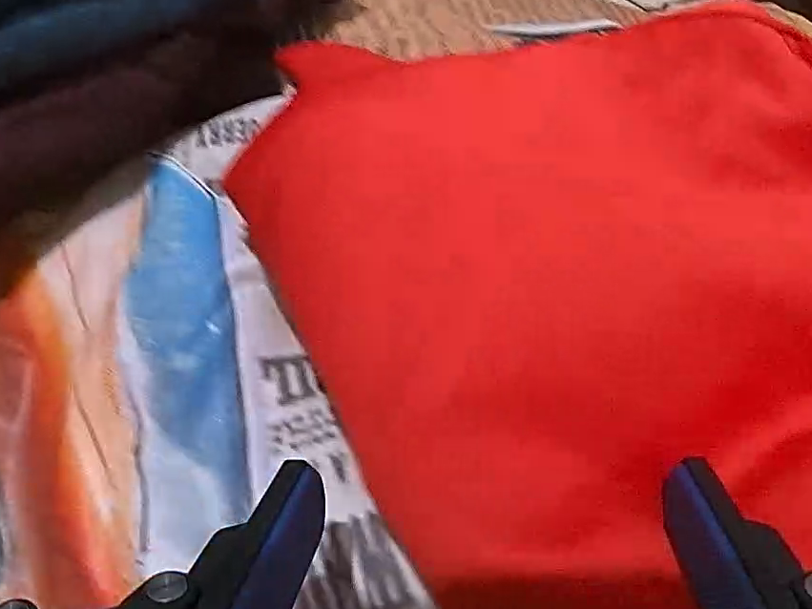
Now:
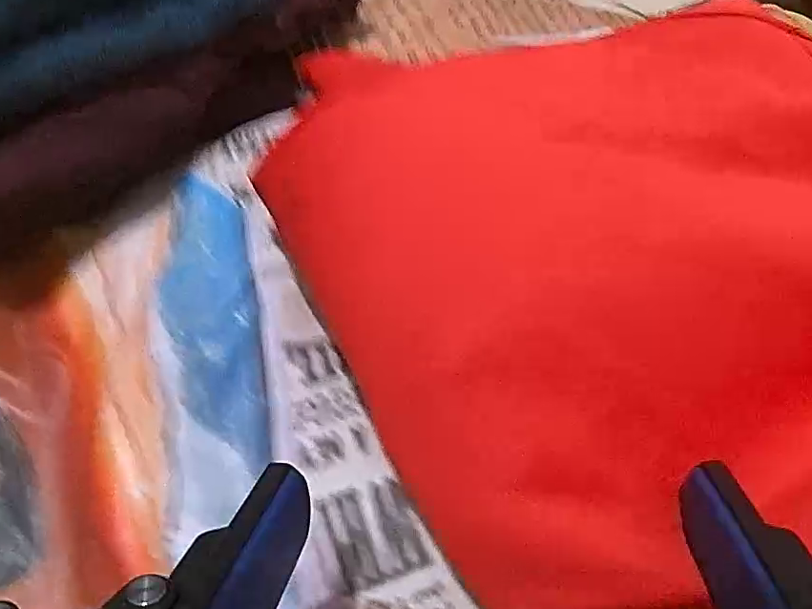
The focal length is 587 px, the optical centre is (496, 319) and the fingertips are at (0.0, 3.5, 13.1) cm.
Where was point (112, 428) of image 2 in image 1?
[78, 435]
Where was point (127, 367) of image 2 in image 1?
[94, 372]
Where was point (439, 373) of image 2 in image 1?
[422, 394]
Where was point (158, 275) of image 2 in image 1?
[127, 274]
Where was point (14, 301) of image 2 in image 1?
out of view
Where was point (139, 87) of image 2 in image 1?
[115, 69]
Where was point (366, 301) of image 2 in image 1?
[346, 315]
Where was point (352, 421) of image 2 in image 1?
[330, 446]
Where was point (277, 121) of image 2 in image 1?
[257, 111]
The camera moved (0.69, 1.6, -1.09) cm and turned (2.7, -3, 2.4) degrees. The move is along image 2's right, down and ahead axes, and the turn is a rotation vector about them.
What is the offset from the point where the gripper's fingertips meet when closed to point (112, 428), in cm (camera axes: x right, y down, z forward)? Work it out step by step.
Same point in image 1: (78, 435)
Lens distortion: too large to triangulate
Depth ≈ 19.7 cm
Right of the camera ≈ -15.5 cm
Down from the camera ≈ 4.4 cm
From the fingertips = (right, down, depth) − fingertips = (-15.5, 4.4, 19.7) − (0.0, 3.5, 13.1) = (-15.5, 0.9, 6.6) cm
Between the fingers? no
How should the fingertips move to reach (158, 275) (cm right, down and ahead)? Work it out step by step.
Same point in image 1: (127, 274)
Lens distortion: large, but it has little effect on this depth
With the camera's turn undone = (127, 274) rotated by (-2.7, 3, -2.4) degrees = (168, 317)
Shift in y = 317 − 275 = 42 px
Pixels from centre = 317 − 319 = -2 px
Depth = (focal length × move down − pixels from centre × move ahead) / shift = (587 × 1.6 − (-2) × (-1.09)) / 42 = (939.2 − 2.18) / 42 = 937.02 / 42 = 22.3 cm
Right of the camera ≈ -14.6 cm
Down from the camera ≈ -1.9 cm
From the fingertips = (right, down, depth) − fingertips = (-14.6, -1.9, 22.3) − (0.0, 3.5, 13.1) = (-14.6, -5.4, 9.2) cm
Between the fingers? no
